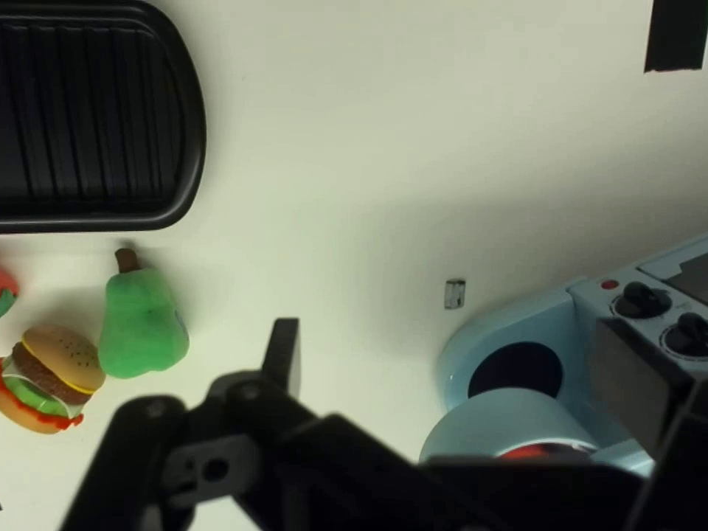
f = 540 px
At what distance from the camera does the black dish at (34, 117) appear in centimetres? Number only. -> 36.7
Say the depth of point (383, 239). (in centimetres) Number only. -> 45.1
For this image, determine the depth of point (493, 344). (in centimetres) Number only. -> 45.6
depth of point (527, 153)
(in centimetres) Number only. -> 44.7
